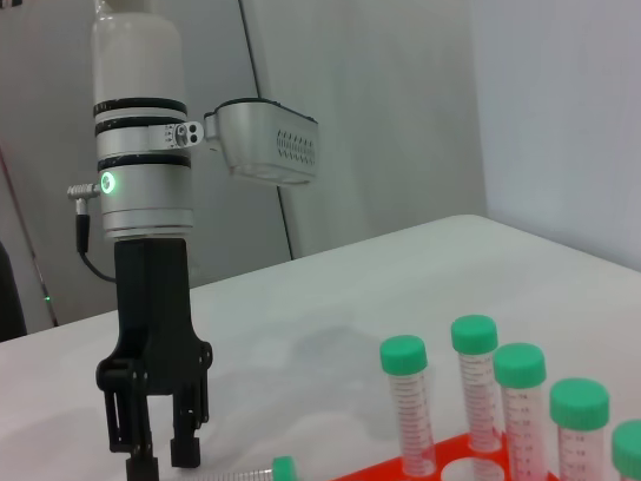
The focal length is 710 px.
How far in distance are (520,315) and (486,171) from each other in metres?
0.32

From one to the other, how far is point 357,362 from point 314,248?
1.60m

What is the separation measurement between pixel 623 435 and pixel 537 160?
588 millimetres

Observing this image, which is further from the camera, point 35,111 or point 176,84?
point 35,111

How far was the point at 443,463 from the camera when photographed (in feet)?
1.06

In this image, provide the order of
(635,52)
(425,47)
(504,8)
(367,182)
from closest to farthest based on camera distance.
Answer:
(635,52)
(504,8)
(425,47)
(367,182)

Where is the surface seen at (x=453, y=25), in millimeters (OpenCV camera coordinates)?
(217, -353, 1175)

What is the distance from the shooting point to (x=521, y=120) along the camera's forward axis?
2.617ft

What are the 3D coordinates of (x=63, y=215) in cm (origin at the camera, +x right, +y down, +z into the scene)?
(-81.0, -8.0, 224.7)

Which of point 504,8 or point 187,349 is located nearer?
point 187,349

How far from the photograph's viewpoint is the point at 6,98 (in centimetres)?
209.6

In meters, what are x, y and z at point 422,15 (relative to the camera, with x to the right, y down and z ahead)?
(0.179, -0.394, 1.255)

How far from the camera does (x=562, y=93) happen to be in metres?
0.72

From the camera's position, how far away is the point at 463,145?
1.24 m

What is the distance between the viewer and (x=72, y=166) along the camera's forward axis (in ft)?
7.21

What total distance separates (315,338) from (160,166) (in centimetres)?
26.0

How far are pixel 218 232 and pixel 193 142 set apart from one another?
6.366 feet

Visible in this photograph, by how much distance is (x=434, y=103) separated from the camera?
4.238 ft

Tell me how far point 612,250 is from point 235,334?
377 mm

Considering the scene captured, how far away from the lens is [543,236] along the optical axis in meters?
0.81

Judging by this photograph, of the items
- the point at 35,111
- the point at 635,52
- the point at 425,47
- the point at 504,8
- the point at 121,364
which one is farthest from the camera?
the point at 35,111

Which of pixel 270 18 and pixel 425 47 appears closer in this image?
pixel 425 47

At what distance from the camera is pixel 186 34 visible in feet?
7.02
